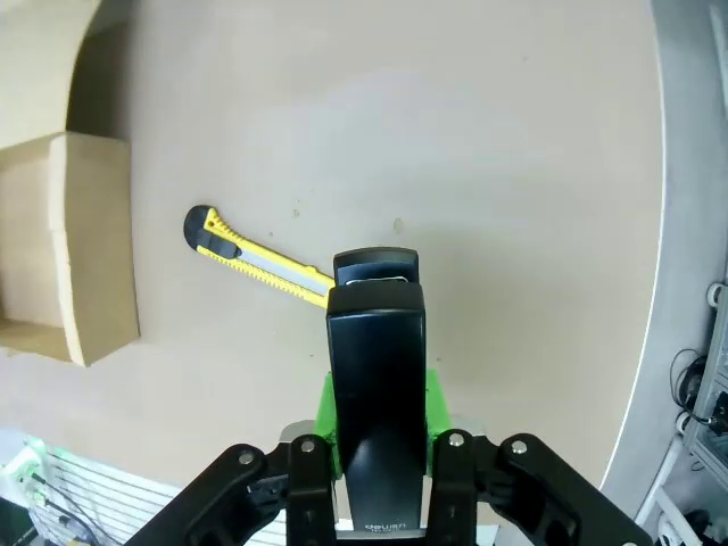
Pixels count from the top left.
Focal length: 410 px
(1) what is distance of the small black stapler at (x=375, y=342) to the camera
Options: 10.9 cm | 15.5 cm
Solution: 10.9 cm
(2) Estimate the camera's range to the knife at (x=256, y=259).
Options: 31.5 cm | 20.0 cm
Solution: 31.5 cm
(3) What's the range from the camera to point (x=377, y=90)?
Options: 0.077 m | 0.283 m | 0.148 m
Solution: 0.283 m
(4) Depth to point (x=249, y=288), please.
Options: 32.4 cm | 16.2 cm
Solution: 32.4 cm
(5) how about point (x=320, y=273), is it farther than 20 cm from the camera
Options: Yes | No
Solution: Yes
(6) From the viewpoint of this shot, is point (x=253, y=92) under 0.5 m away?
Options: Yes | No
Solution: Yes
